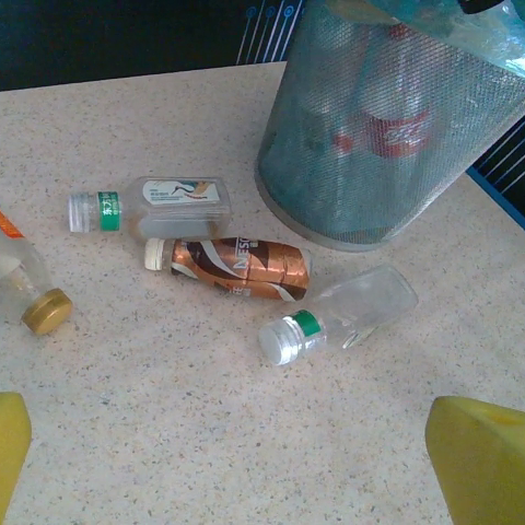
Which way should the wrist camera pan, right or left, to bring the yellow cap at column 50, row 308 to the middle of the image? Left.
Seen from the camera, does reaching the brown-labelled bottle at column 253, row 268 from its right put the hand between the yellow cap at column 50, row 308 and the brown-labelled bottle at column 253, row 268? No.
